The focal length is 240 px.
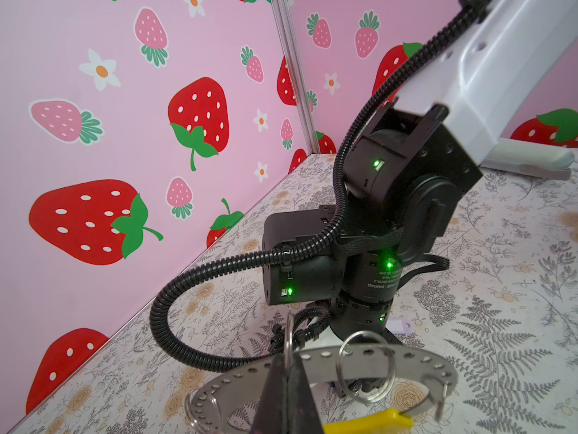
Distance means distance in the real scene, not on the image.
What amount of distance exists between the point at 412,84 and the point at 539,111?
63.5 cm

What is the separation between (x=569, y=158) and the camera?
45.1 centimetres

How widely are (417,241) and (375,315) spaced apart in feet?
0.261

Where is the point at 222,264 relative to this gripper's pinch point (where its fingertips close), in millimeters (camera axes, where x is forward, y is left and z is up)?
(69, 44, 25)

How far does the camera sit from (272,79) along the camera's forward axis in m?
0.806

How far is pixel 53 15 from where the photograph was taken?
42.4 cm

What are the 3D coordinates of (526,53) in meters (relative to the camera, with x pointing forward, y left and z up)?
(0.144, -0.136, 0.087)

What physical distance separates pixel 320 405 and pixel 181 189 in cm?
53.5

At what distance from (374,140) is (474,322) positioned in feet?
0.961

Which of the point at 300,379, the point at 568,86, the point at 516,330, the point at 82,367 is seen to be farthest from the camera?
the point at 568,86

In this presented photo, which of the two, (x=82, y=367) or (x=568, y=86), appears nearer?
(x=82, y=367)

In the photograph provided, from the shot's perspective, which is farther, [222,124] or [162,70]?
[222,124]

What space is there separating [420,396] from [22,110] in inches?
27.83

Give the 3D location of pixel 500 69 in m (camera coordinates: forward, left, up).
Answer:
(0.145, -0.123, 0.079)

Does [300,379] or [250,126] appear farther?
[250,126]

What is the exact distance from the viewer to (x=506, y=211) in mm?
444

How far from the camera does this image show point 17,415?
0.424 meters

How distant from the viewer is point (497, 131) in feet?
0.514

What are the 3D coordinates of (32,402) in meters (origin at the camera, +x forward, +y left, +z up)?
(0.438, 0.486, -0.328)

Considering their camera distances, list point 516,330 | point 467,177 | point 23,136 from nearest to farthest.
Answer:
point 467,177
point 516,330
point 23,136

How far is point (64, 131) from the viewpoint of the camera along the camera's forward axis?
446 mm

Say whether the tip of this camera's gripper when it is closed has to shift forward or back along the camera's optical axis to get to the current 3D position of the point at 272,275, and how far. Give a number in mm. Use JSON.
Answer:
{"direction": "forward", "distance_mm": 85}

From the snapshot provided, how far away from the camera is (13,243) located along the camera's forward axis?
0.409 meters

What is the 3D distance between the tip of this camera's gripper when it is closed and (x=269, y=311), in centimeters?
35.5

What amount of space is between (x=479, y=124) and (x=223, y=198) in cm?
64.4

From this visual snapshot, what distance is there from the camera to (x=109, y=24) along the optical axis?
48.1 centimetres

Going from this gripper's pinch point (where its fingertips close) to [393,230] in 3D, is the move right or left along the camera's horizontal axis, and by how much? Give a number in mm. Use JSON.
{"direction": "right", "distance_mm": 75}
